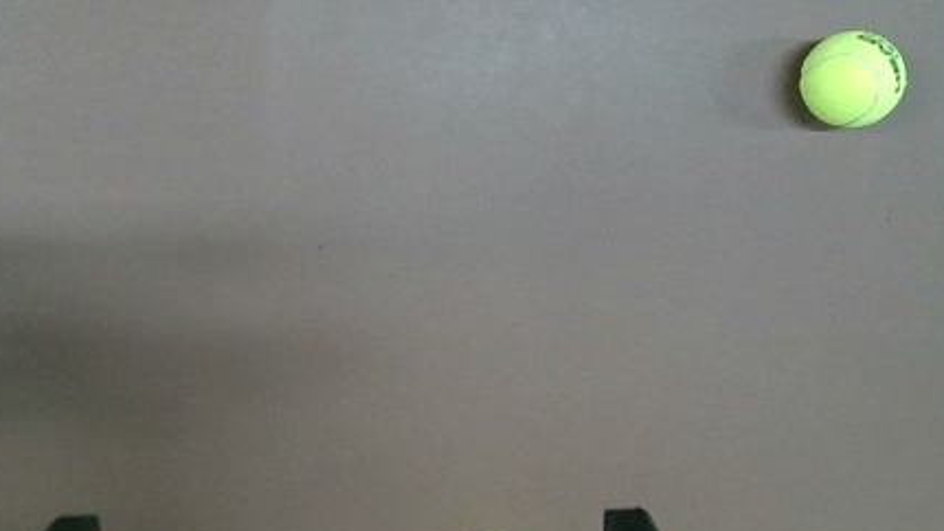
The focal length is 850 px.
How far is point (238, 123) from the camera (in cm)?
61.2
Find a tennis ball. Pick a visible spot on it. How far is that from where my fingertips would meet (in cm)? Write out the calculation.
Where the fingertips would meet: pixel (355, 523), depth ≈ 16.4 cm
Tennis ball: pixel (852, 73), depth ≈ 56.8 cm
Ahead = object depth - fingertip depth = 56.8 - 16.4 = 40.4 cm
Right of the fingertips ≈ 30.8 cm
Down from the fingertips ≈ -15.5 cm
Distance = sqrt(ahead^2 + right^2 + down^2) = sqrt(40.4^2 + 30.8^2 + (-15.5)^2) = 53.1 cm
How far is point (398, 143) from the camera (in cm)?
61.8
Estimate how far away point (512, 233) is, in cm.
62.9
